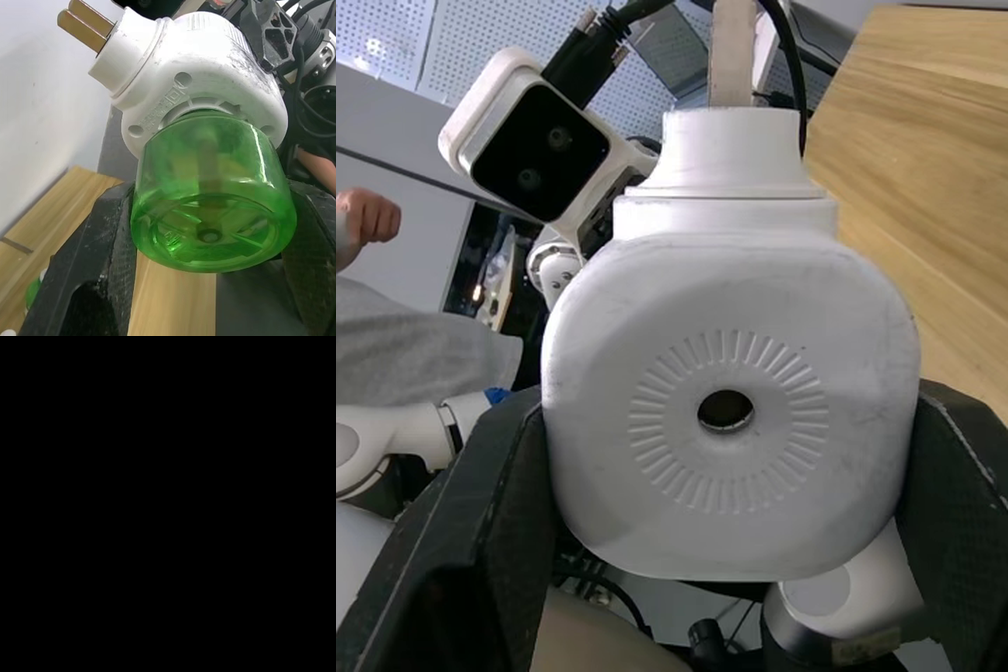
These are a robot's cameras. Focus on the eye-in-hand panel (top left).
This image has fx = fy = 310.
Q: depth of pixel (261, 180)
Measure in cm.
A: 7.0
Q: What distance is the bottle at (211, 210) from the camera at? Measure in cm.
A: 7.3
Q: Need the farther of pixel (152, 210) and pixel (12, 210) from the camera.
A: pixel (12, 210)
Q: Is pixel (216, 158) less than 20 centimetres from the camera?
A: Yes.
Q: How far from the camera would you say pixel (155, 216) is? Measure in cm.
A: 7.5
